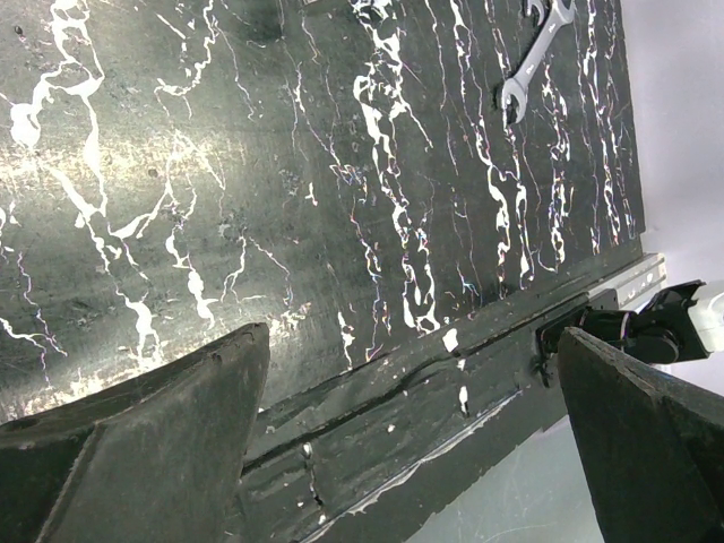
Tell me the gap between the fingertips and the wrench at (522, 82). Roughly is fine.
0.45m
